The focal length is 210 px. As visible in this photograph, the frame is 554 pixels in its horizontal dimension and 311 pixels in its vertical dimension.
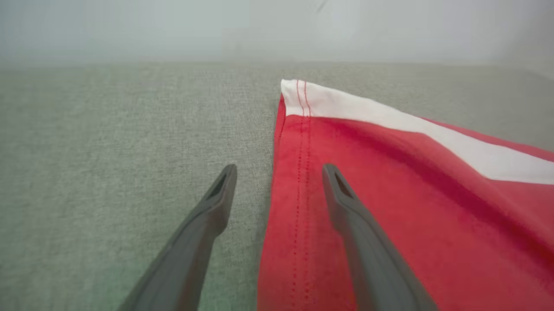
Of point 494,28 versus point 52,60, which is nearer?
point 52,60

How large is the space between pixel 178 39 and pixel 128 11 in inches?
2.58

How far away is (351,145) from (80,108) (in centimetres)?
18.7

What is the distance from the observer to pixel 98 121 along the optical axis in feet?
0.434

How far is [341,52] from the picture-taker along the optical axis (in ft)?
1.246

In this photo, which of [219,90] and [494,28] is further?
[494,28]

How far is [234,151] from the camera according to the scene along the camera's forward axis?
137mm

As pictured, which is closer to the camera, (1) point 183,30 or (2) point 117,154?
(2) point 117,154

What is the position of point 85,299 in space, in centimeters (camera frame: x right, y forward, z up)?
(-8.0, 8.1, -5.6)

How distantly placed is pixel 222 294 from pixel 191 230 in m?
0.040

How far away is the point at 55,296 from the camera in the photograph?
7.9 centimetres

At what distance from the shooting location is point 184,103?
0.156 metres

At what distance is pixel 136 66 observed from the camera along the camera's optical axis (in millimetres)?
175

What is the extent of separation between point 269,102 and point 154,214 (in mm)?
119

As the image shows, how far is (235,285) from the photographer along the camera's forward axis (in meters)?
0.095

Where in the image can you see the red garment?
(433,207)

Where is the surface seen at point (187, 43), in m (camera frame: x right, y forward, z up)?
(-0.135, 0.308, 0.184)

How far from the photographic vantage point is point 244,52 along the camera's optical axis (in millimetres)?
340
